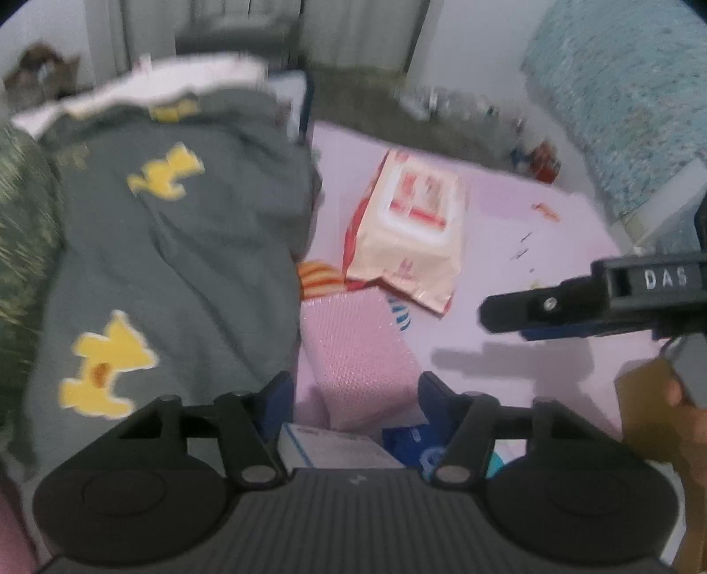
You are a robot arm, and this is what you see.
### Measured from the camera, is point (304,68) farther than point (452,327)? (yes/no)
yes

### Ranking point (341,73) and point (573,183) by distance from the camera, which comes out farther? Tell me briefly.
Farther: point (341,73)

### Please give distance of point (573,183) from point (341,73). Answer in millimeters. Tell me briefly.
Around 1430 millimetres, point to point.

